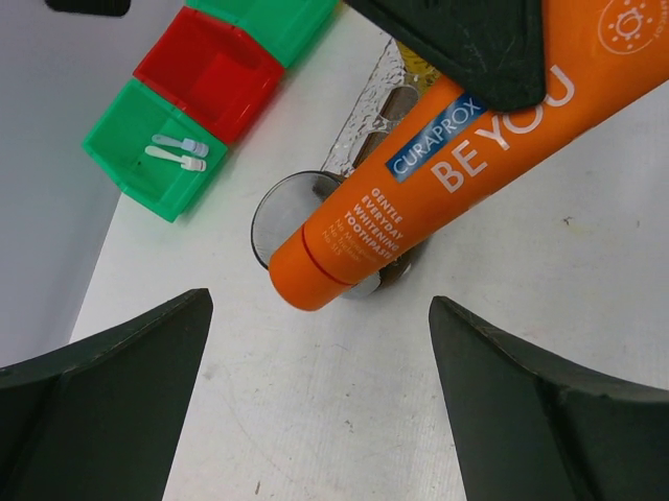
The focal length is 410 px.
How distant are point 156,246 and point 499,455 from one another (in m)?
0.542

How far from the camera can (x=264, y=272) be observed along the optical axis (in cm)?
46.5

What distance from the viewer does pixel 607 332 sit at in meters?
0.313

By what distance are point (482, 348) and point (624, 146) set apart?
0.347m

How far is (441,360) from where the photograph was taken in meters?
0.135

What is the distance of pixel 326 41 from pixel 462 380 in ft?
1.718

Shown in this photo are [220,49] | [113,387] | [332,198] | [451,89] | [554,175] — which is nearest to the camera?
[113,387]

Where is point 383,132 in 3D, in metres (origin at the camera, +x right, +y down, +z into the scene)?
(0.042, -0.103, 0.342)

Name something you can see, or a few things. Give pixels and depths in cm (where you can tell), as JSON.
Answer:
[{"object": "clear cup", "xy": [282, 214]}, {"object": "red bin", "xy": [210, 73], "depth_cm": 60.5}, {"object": "green bin", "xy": [157, 157], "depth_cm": 57.4}]

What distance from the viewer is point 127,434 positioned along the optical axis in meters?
0.093

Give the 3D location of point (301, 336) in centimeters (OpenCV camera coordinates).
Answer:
(-3.2, 8.4, 42.2)

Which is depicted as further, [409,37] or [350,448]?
[350,448]

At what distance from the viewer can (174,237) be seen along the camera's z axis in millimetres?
544

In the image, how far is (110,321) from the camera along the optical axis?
545mm

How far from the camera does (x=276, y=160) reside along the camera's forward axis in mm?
507

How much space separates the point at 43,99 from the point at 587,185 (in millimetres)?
653

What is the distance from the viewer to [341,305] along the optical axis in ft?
1.358

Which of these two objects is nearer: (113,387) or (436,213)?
(113,387)
